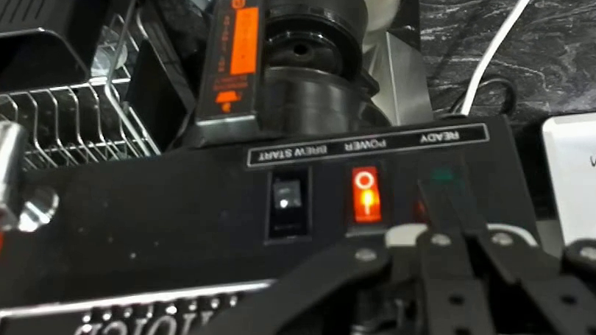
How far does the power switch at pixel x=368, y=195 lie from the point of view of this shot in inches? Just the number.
7.6

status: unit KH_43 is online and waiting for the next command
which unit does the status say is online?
KH_43

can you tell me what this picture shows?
it's an upside-down close-up of a black coffee brewer's control panel with a lit red power switch, a black brew start switch, and a dark gripper at the lower right.

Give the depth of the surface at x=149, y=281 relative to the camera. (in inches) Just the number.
7.4

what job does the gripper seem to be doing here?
it looks like it's working the switches on a coffee brewer.

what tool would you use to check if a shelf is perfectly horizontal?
a spirit level

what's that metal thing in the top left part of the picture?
it's a wire rack, like a dish rack.

